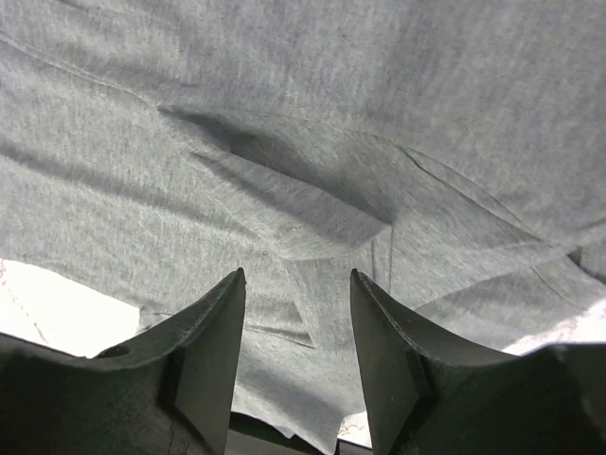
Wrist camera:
| gap fingertips the grey cloth at (415, 144) | 3.3 in. |
